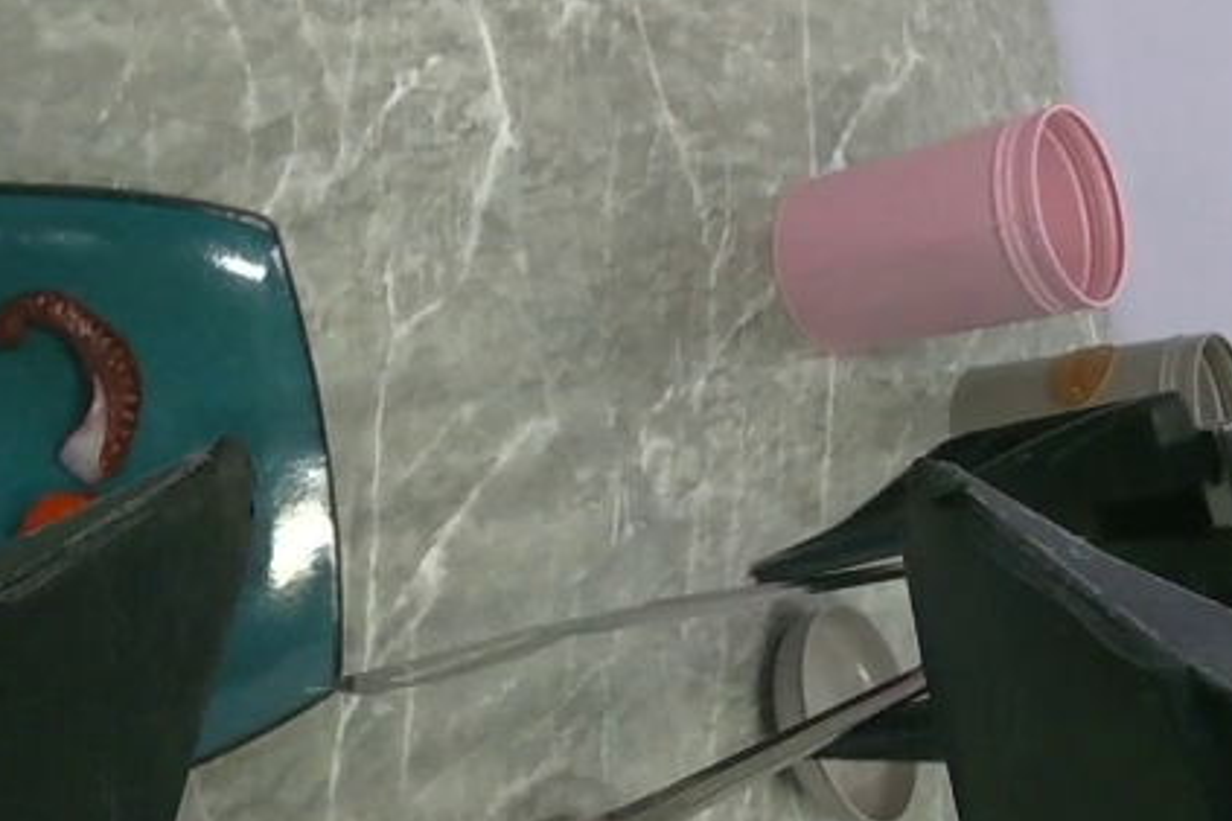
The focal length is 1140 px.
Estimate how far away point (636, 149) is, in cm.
57.1
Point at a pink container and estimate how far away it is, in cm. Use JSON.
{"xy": [988, 228], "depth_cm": 54.6}
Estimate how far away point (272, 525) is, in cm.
39.0
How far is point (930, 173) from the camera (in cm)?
57.5
